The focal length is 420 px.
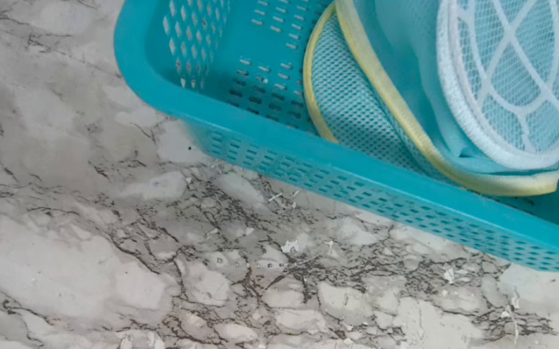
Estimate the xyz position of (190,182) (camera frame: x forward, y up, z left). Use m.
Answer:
(0.289, -0.007, 0.061)

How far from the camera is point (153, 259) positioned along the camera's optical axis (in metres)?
0.27

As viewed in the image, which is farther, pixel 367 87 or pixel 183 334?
pixel 367 87

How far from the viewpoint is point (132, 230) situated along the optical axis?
26.8 centimetres

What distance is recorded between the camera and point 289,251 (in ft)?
0.94

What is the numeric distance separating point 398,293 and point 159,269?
0.541ft

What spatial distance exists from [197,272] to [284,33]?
0.19 m

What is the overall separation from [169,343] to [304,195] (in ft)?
0.43

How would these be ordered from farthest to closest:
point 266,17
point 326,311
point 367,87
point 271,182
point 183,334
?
point 266,17
point 367,87
point 271,182
point 326,311
point 183,334

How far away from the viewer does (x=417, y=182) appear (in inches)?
8.02

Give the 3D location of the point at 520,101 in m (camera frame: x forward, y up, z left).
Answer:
(0.281, 0.040, -0.150)

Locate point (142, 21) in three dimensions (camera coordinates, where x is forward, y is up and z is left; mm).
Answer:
(203, 64, 63)

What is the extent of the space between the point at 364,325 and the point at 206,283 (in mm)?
110

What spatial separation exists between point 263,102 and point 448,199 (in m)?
0.16

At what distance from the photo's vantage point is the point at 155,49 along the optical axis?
0.21m

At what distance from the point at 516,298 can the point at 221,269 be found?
220 millimetres

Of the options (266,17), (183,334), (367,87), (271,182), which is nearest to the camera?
(183,334)

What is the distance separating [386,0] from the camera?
29.7 cm

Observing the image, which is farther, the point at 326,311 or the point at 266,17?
the point at 266,17

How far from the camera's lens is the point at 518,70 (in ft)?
0.94

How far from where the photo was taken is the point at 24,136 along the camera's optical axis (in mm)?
275

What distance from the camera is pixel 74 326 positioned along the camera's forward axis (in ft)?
0.79

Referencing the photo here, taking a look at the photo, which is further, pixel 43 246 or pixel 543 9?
pixel 543 9
